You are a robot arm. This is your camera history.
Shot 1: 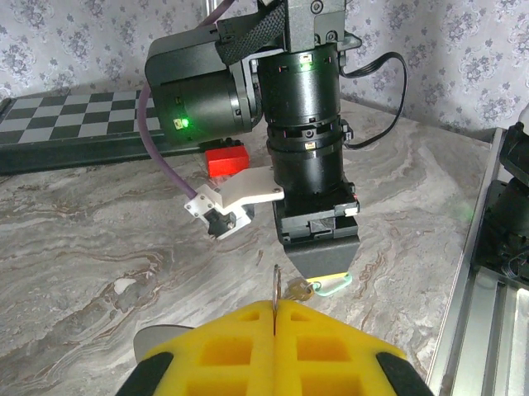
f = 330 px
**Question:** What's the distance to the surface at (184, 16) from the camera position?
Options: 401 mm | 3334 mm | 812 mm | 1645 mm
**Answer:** 812 mm

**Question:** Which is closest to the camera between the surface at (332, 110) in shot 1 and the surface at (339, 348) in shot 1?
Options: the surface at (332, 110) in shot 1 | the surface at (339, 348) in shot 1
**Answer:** the surface at (339, 348) in shot 1

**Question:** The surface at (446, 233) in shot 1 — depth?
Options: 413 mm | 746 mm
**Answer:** 413 mm

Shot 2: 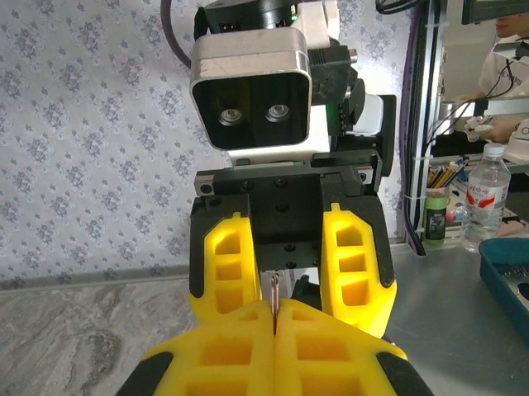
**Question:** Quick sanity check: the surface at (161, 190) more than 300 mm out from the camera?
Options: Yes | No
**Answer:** Yes

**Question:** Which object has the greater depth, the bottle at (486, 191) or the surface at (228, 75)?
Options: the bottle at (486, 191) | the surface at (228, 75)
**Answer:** the bottle at (486, 191)

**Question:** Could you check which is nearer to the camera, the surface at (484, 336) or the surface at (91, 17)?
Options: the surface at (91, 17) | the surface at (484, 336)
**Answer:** the surface at (484, 336)

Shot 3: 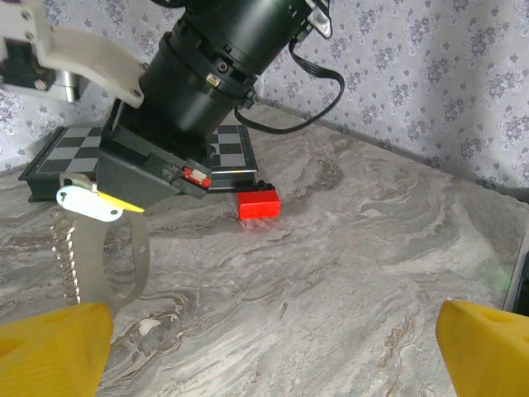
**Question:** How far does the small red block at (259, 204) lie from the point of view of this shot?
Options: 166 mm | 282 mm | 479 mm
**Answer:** 479 mm

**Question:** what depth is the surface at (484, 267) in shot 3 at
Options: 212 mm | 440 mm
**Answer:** 440 mm

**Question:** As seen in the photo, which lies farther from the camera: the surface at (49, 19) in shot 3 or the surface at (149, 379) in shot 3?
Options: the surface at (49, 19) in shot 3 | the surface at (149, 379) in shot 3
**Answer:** the surface at (49, 19) in shot 3

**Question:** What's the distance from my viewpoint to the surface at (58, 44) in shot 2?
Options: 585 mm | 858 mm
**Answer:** 585 mm

